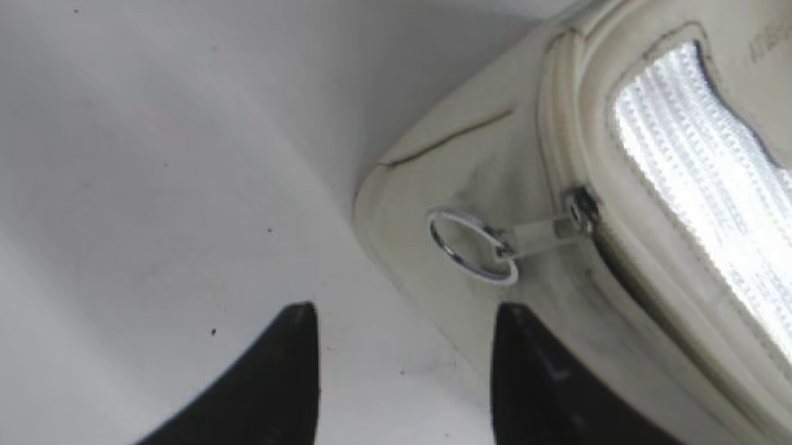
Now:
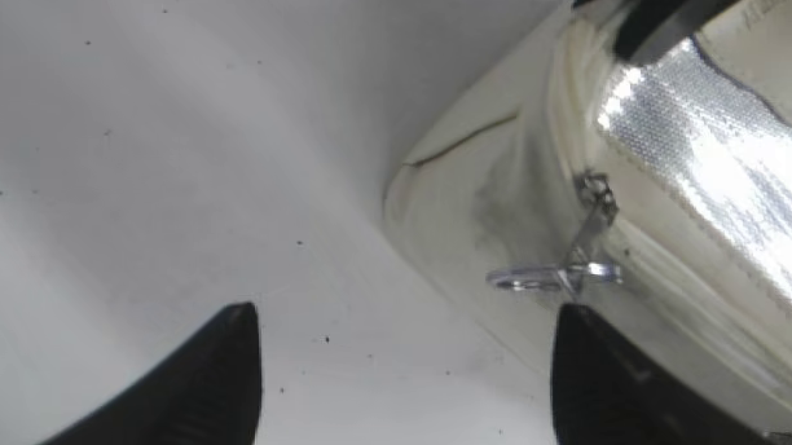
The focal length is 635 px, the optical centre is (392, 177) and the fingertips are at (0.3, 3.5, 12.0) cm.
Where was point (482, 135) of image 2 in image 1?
[458, 138]
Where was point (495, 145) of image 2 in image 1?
[476, 149]
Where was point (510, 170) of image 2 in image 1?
[490, 173]
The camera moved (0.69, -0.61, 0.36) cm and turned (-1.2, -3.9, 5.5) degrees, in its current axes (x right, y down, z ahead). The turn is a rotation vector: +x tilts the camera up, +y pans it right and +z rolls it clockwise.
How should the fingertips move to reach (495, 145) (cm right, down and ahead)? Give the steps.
In image 1: (476, 149)
Lens distortion: small
Corrected for the turn = (476, 149) rotated by (1.2, 3.9, -5.5) degrees = (517, 125)
Parallax in x = 517 − 495 = 22 px
Pixels from centre = 517 − 392 = 125 px
Depth = (focal length × move right − pixels from centre × move ahead) ÷ parallax = (635 × 0.69 − 125 × 0.36) ÷ 22 = (438.15 − 45) ÷ 22 = 393.15 ÷ 22 = 17.9 cm
Right of the camera = (x − centre x) × depth ÷ focal length = (495 − 392) × 17.9 ÷ 635 = 2.9 cm
Down from the camera = (y − centre y) × depth ÷ focal length = (145 − 177) × 17.9 ÷ 635 = -0.9 cm
Offset = (right, down, depth) − fingertips = (2.9, -0.9, 17.9) − (0.3, 3.5, 12.0) = (2.6, -4.4, 5.9) cm
Would the fingertips close on that exact spot? no
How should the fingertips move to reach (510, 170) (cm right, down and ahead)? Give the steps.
In image 1: (490, 173)
Lens distortion: small
Corrected for the turn = (490, 173) rotated by (1.2, 3.9, -5.5) degrees = (533, 148)
Parallax in x = 533 − 510 = 23 px
Pixels from centre = 533 − 392 = 141 px
Depth = (focal length × move right − pixels from centre × move ahead) ÷ parallax = (635 × 0.69 − 141 × 0.36) ÷ 23 = (438.15 − 50.76) ÷ 23 = 387.39 ÷ 23 = 16.8 cm
Right of the camera = (x − centre x) × depth ÷ focal length = (510 − 392) × 16.8 ÷ 635 = 3.1 cm
Down from the camera = (y − centre y) × depth ÷ focal length = (170 − 177) × 16.8 ÷ 635 = -0.2 cm
Offset = (right, down, depth) − fingertips = (3.1, -0.2, 16.8) − (0.3, 3.5, 12.0) = (2.8, -3.7, 4.8) cm
Would the fingertips close on that exact spot? no
